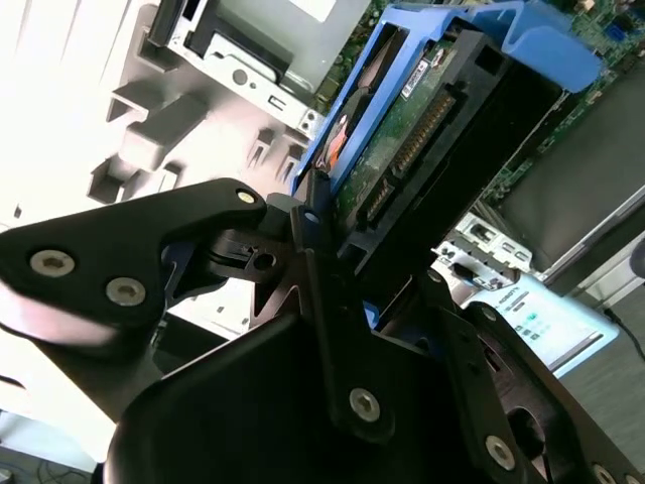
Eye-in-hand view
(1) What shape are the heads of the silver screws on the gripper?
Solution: They are round.
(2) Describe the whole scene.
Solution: A black robotic gripper, seen from close up, is at a drive-like part in a blue plastic holder. Around it are green circuit boards and pale metal parts that look like the inside of a computer. A bright, washed-out area fills much of the left side.
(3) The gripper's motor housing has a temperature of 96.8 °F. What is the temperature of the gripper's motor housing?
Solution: The gripper's motor housing is at 96.8 °F.
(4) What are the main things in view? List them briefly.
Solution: Black gripper, hard drive, blue plastic bracket, circuit boards, metal chassis parts
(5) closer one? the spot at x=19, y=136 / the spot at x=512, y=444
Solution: Closer: the spot at x=512, y=444
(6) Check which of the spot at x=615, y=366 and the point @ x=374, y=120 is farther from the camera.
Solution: Probably the spot at x=615, y=366.
